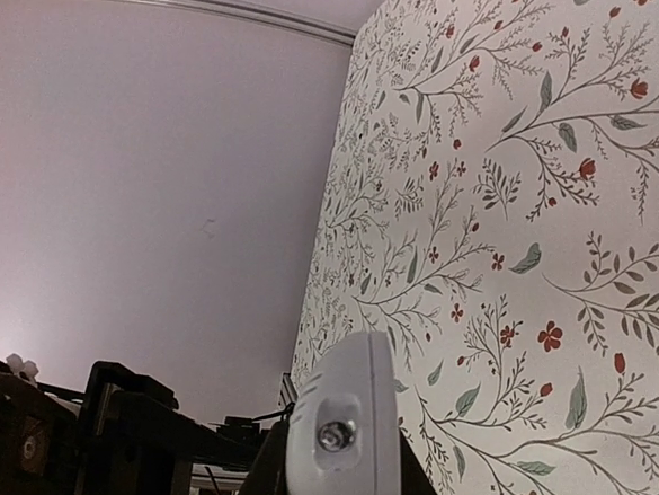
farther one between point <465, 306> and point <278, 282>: point <278, 282>
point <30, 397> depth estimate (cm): 8.1
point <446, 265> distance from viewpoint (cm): 29.8
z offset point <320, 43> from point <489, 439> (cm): 53.0
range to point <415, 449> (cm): 28.4
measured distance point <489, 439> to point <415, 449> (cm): 9.3
